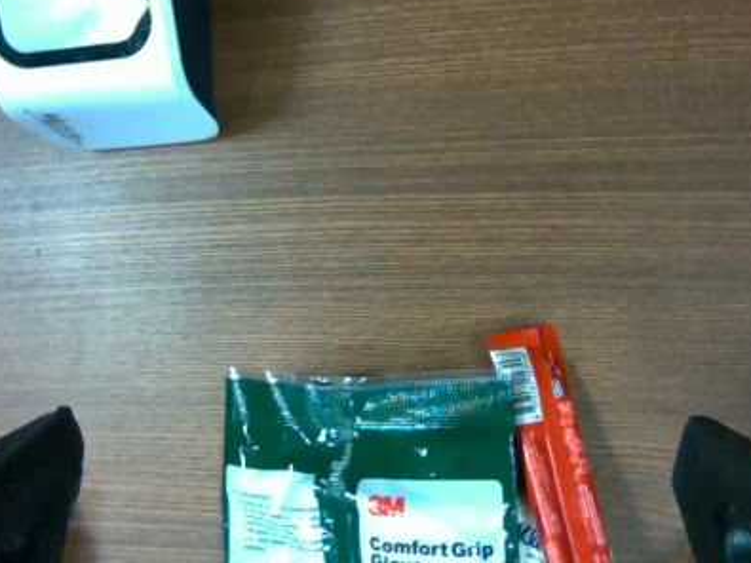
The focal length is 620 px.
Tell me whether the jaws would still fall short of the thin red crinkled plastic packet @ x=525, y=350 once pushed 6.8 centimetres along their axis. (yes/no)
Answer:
yes
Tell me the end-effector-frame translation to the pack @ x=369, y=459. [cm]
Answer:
0.4 centimetres to the left, 13.0 centimetres down, 12.3 centimetres forward
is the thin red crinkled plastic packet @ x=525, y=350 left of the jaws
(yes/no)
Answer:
no
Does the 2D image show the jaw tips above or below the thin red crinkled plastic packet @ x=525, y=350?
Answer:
below
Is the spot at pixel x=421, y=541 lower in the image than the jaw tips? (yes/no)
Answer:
yes
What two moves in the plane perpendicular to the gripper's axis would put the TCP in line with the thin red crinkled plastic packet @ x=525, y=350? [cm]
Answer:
6.4 centimetres to the right, 9.4 centimetres down
